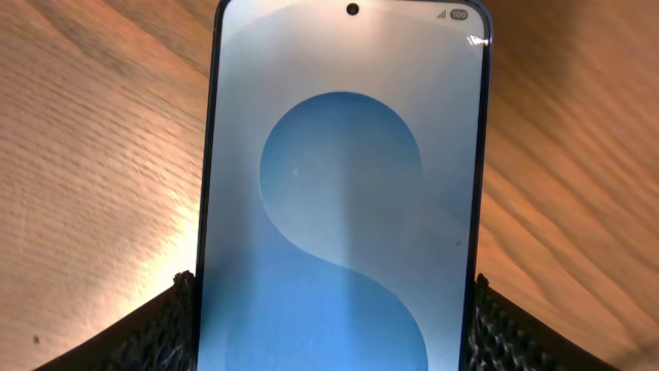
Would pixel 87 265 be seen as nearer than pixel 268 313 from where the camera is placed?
No

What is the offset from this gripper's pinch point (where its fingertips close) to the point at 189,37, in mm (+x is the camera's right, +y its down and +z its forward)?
(-53, -90, 31)

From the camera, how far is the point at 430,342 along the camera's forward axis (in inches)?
3.40

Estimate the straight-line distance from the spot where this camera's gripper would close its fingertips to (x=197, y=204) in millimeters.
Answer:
85

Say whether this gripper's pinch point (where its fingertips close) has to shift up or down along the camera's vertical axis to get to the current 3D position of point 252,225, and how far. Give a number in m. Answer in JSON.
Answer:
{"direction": "up", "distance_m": 0.024}

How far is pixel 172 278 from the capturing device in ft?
0.531

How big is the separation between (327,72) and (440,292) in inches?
2.48

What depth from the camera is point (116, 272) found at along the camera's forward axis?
0.157 m

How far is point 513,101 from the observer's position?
153 millimetres

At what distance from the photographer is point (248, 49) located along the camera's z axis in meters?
0.082

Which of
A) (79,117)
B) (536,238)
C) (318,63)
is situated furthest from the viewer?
(536,238)

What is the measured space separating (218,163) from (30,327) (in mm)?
159

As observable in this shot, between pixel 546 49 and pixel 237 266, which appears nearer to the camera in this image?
pixel 237 266

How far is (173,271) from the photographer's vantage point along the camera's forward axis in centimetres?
16.1

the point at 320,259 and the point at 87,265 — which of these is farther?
the point at 87,265

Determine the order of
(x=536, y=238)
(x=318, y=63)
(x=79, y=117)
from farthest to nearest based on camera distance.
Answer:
1. (x=536, y=238)
2. (x=79, y=117)
3. (x=318, y=63)

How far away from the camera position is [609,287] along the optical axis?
206mm

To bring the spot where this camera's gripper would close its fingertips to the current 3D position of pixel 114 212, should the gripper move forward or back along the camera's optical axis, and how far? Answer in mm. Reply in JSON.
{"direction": "forward", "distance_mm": 51}

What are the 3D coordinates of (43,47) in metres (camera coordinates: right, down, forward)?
(-0.105, -0.050, 0.121)

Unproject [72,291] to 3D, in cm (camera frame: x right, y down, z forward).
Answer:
(-12.3, 5.0, 15.7)

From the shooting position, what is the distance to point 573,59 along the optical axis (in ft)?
0.493

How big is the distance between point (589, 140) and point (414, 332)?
0.147 metres

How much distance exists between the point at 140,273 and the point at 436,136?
149 millimetres

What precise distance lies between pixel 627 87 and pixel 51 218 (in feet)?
0.889

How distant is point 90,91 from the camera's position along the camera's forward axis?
0.128 meters

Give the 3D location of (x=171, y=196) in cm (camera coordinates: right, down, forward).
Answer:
(-7.1, 0.5, 14.7)

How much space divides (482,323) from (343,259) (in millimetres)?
41
